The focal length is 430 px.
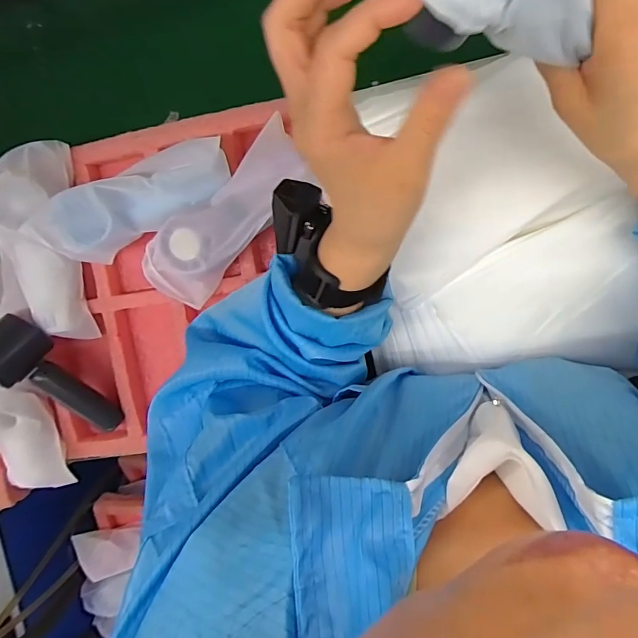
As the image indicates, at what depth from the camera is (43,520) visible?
700 millimetres

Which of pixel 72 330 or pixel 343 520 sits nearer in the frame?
pixel 343 520

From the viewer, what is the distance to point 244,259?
0.430 meters

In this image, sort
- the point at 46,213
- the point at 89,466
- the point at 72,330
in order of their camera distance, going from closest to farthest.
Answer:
the point at 46,213, the point at 72,330, the point at 89,466

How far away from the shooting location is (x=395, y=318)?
1.300 feet

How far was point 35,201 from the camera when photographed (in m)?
0.422

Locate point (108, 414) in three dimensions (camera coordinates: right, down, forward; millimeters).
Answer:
(-218, 96, 500)

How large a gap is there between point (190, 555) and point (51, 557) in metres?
0.729

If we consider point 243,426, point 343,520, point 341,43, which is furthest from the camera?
point 243,426

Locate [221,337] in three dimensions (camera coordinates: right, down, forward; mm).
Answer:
(-78, 13, 373)

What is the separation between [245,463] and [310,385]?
9.4 cm

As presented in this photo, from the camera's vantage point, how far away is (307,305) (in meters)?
0.300

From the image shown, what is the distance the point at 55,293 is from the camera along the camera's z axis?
462mm

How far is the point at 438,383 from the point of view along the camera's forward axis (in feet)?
1.155

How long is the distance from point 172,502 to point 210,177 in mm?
254

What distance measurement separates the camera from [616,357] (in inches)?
13.75

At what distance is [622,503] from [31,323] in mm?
492

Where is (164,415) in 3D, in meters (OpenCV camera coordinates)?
(-0.122, 0.074, 0.376)

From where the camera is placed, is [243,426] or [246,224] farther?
[246,224]

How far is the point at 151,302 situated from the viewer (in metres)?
0.474

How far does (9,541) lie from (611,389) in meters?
0.745

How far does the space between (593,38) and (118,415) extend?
0.525 metres
